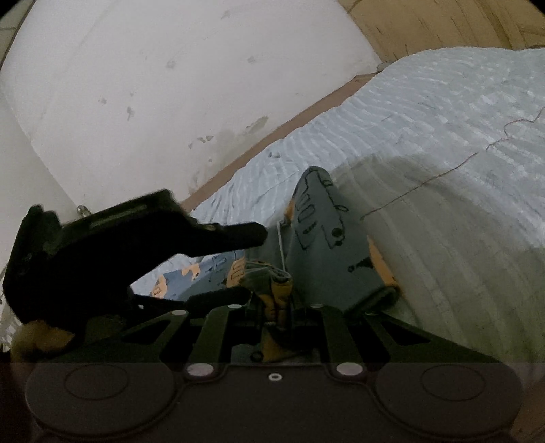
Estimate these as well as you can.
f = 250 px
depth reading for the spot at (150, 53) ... 109.4 centimetres.
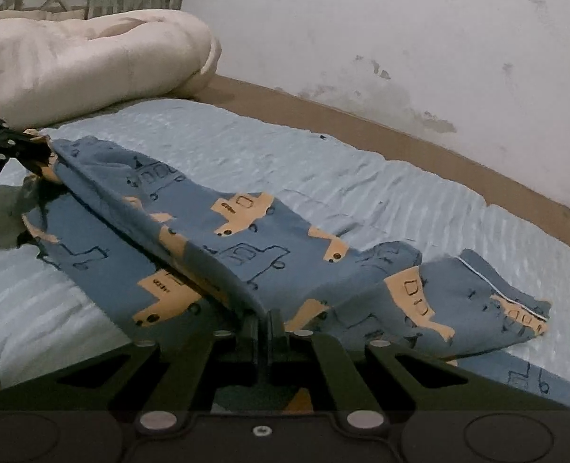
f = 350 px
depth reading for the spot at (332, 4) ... 129.7 centimetres.
